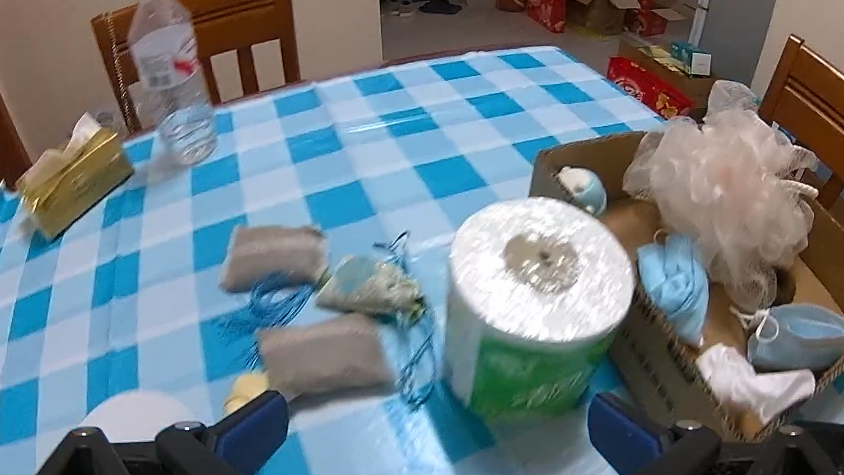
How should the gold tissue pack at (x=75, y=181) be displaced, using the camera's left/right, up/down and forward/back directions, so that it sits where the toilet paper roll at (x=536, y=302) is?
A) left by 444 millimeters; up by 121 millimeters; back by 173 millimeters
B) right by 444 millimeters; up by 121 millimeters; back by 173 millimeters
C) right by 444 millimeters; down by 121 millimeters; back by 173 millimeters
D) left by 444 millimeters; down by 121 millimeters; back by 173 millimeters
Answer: C
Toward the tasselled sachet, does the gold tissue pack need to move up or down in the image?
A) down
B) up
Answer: A
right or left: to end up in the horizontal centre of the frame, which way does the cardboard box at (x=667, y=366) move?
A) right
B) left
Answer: B
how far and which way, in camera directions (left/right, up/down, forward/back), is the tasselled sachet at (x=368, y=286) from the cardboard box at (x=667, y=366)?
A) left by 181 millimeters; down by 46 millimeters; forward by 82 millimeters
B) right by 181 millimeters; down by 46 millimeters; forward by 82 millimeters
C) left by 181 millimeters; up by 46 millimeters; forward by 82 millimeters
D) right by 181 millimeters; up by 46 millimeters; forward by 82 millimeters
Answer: C
